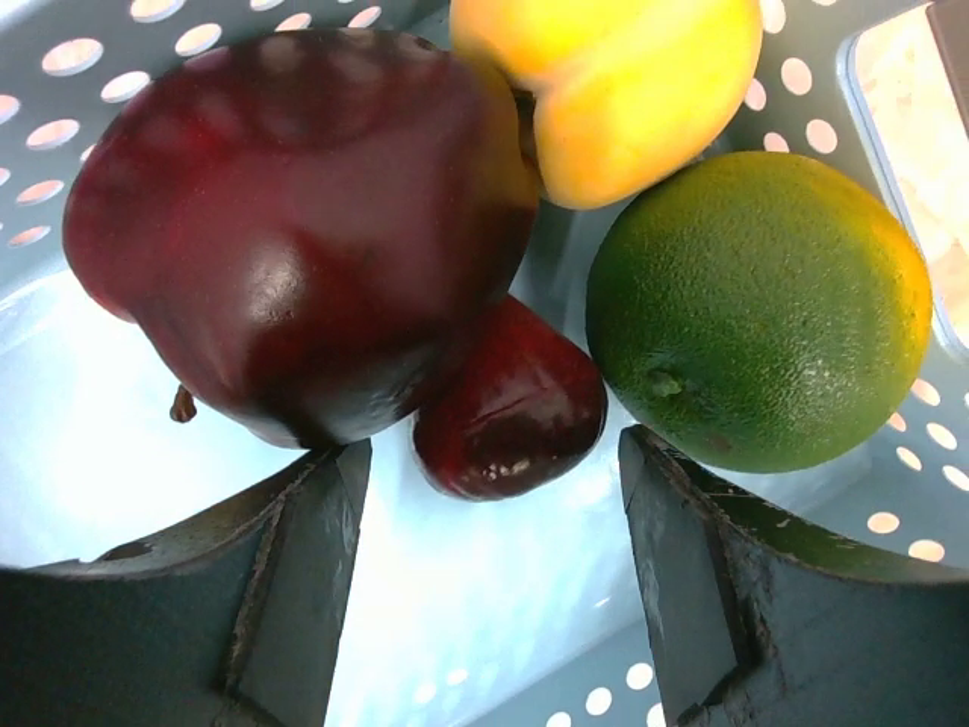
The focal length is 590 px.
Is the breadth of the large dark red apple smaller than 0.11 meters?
yes
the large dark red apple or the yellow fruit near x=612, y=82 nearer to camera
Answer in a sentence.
Comparing how far the large dark red apple and the yellow fruit near x=612, y=82 are from the camera, the nearer is the large dark red apple.
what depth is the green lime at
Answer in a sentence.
The depth of the green lime is 0.116 meters.
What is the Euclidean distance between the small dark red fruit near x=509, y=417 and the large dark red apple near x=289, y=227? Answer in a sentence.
The vector from the small dark red fruit near x=509, y=417 to the large dark red apple has a length of 0.061 meters.
